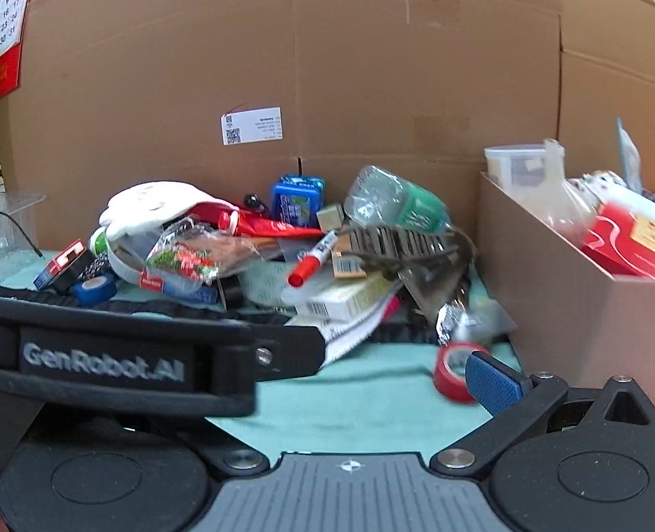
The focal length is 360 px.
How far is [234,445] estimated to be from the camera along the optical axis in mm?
65

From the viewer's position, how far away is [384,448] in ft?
0.671

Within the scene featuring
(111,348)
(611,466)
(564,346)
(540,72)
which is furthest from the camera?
(540,72)

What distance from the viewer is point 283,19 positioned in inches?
14.16

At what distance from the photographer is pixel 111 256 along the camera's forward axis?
38.3 cm

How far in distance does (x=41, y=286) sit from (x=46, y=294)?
0.018 meters

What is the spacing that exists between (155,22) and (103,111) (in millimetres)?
154

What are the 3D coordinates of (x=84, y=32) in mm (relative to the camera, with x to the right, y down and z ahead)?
(-390, -363, 381)

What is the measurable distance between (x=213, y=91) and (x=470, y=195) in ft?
1.164

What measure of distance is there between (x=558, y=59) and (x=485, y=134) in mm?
152

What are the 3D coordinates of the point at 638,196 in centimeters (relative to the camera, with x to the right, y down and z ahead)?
(27.7, -6.4, 23.1)

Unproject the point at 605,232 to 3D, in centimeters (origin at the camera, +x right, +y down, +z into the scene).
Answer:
(19.3, -2.3, 19.7)

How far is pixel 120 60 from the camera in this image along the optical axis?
399mm

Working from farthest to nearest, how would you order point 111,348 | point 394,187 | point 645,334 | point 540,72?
point 540,72
point 394,187
point 645,334
point 111,348

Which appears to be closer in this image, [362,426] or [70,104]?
[362,426]

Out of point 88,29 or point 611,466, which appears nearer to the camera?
point 611,466

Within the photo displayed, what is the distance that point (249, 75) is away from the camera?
396 mm

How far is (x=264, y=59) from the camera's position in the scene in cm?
38.5

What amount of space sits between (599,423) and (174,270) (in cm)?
27.4

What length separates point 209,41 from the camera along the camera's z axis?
380 mm

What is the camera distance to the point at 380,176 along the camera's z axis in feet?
1.051

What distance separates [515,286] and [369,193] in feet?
0.512
